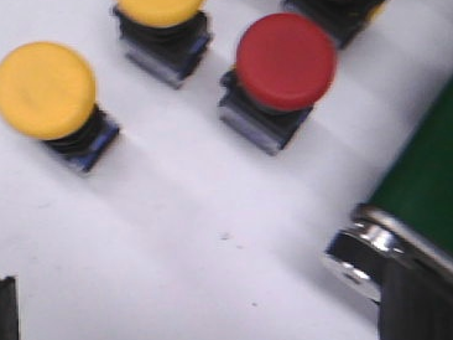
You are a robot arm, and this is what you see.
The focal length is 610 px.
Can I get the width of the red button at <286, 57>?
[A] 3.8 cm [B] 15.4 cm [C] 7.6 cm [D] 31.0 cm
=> [A]
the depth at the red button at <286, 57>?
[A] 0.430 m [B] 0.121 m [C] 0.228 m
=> [C]
